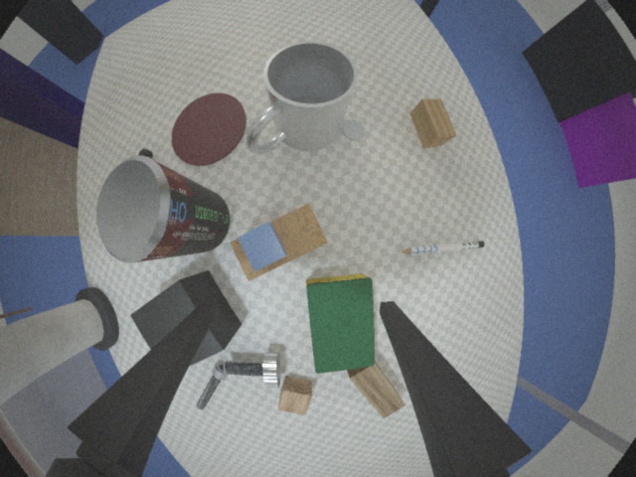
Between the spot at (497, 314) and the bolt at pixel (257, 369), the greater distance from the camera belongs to the spot at (497, 314).
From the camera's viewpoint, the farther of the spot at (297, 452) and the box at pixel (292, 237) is the spot at (297, 452).
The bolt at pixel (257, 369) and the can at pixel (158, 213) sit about 17.8 cm from each other.
